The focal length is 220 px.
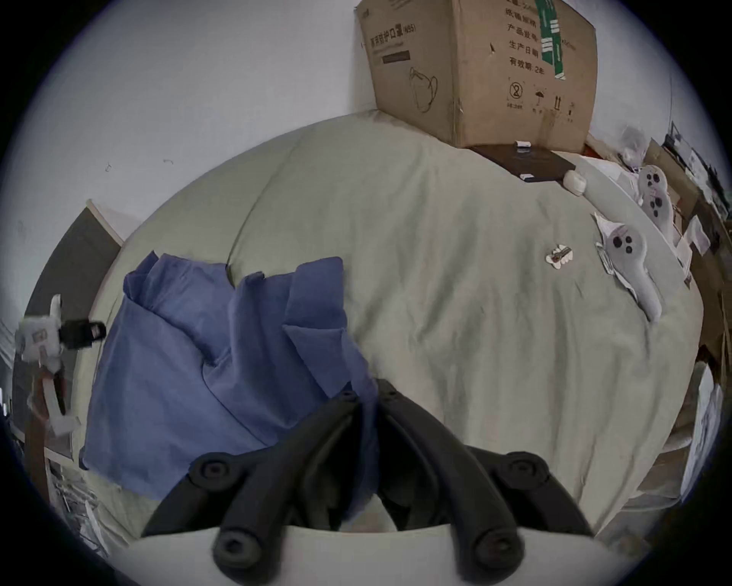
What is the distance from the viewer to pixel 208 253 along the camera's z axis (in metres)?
0.28

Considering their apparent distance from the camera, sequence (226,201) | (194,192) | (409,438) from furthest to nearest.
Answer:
(194,192) → (226,201) → (409,438)

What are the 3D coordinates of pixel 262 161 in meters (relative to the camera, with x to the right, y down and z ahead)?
(-0.288, -0.367, 0.489)

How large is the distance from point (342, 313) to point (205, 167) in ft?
3.33

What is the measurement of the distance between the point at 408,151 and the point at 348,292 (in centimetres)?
32.4

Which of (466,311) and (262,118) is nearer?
(466,311)

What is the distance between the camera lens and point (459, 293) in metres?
0.17

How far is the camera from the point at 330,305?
181 mm

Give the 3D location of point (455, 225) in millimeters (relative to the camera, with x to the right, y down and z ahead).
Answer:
(97, -74, 217)

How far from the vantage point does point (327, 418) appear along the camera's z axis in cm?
7.5

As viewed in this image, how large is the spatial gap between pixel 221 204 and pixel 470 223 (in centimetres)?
47.8

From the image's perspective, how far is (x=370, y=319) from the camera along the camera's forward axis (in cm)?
17.3

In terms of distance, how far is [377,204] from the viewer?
258mm

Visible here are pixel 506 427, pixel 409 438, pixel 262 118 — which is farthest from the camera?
pixel 262 118

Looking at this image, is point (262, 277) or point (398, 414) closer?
point (398, 414)

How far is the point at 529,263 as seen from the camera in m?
0.17

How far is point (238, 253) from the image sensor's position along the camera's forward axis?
0.26 meters

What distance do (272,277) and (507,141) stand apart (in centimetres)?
54.2

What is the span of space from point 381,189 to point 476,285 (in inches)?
7.44

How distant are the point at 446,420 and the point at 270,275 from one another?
0.21 meters

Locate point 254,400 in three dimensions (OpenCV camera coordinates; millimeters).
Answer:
(-86, 82, 139)

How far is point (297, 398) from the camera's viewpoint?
14.5 cm
